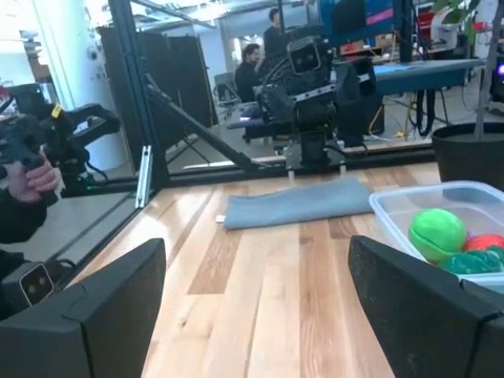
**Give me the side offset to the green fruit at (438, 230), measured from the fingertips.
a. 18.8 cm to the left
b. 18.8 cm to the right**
b

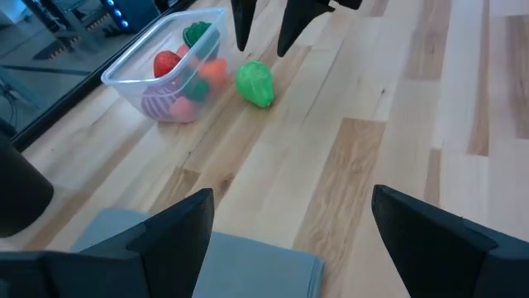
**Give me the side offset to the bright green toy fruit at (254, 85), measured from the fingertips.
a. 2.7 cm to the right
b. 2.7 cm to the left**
b

